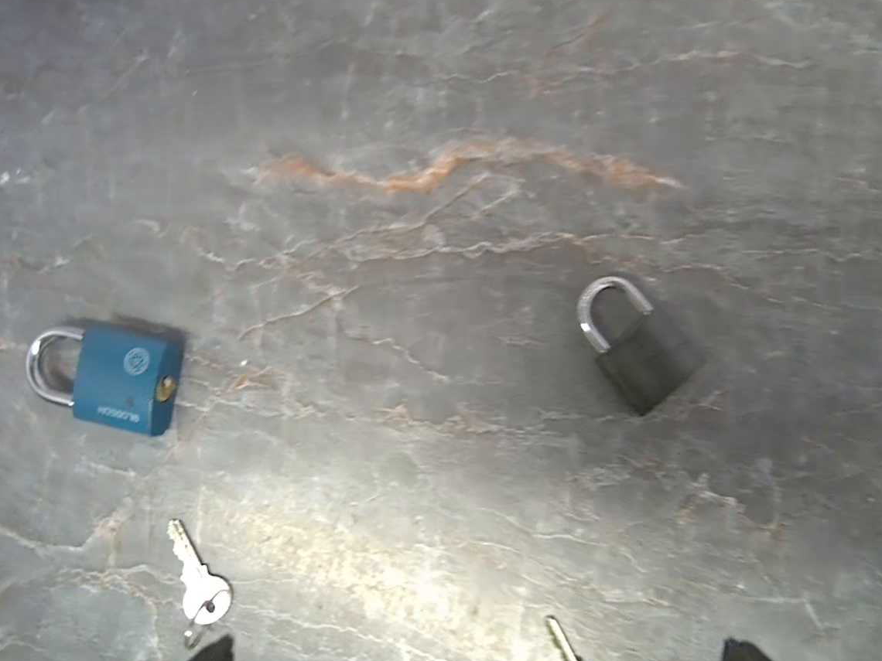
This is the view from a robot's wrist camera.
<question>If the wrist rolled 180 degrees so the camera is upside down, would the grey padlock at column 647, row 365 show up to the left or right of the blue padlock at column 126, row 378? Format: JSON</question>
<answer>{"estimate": "left"}</answer>
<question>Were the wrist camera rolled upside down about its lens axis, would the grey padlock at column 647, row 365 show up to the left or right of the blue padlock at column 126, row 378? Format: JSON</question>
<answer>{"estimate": "left"}</answer>
